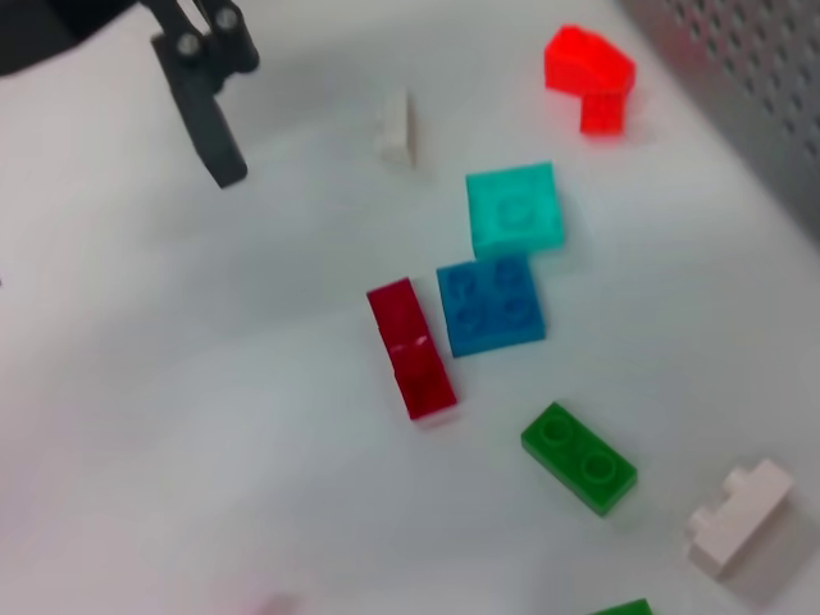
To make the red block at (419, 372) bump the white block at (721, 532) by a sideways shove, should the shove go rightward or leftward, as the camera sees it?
Rightward
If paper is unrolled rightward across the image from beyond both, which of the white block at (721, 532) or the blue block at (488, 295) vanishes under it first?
The blue block
